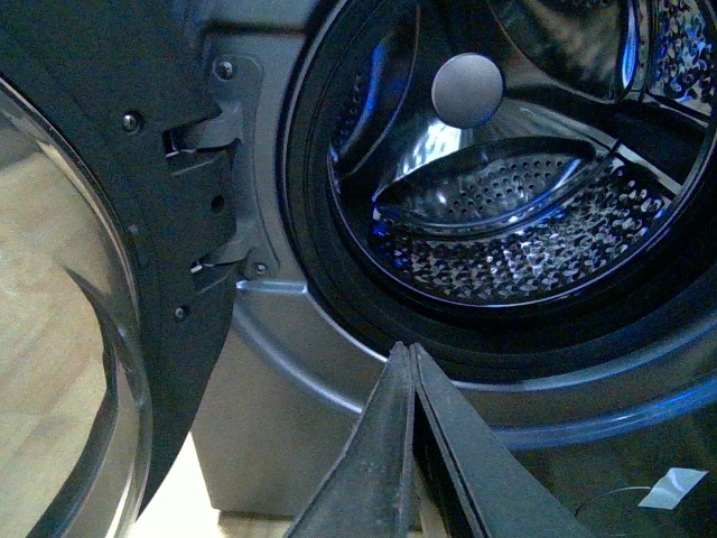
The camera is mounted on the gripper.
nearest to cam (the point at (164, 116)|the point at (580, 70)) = point at (164, 116)
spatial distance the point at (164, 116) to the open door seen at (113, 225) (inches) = 2.3
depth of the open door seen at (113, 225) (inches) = 7.7
